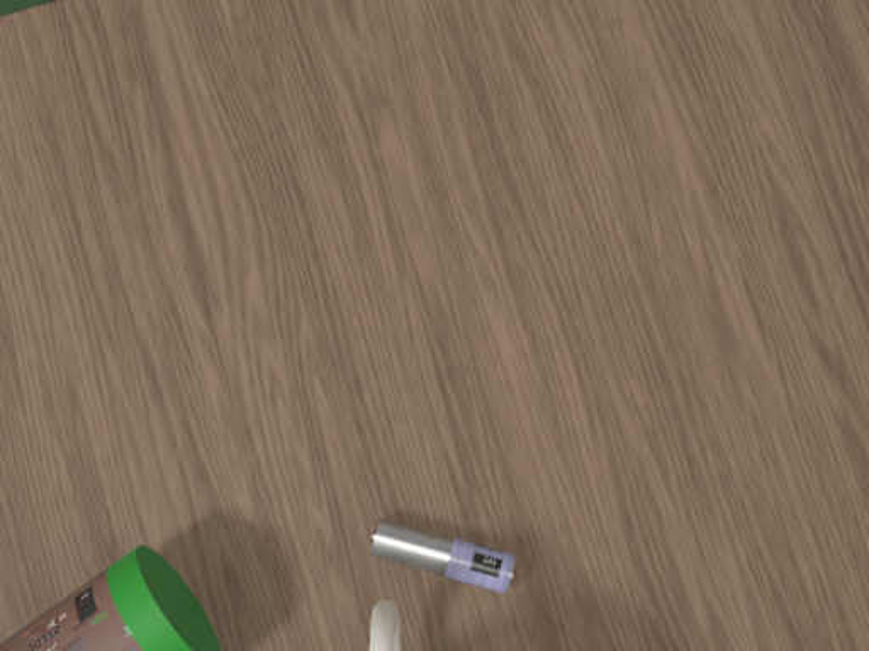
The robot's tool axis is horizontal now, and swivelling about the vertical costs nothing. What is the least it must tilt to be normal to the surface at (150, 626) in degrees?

87 deg

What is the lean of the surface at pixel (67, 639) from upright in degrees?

63 deg

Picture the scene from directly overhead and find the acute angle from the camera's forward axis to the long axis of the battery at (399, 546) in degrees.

74 deg

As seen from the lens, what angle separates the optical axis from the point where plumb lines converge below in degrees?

8 deg

